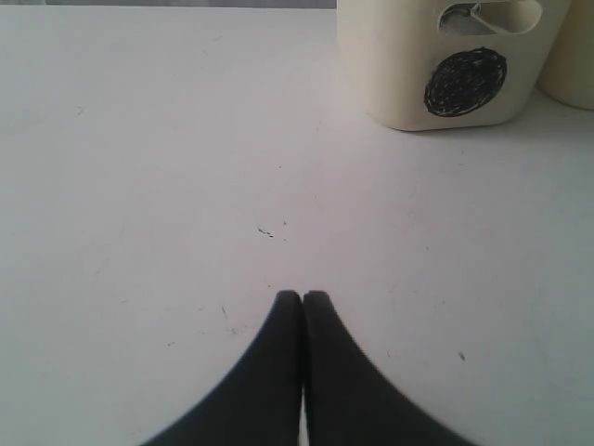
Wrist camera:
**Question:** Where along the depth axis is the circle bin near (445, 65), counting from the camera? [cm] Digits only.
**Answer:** 36.2

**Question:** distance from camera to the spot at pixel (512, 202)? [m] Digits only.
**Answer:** 0.351

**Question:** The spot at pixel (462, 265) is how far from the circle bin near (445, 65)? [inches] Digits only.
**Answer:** 6.3

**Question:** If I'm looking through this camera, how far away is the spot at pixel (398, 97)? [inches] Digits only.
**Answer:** 15.3

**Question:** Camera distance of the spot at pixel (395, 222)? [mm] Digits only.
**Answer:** 333

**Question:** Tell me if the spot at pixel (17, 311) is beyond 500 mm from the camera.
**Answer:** No.

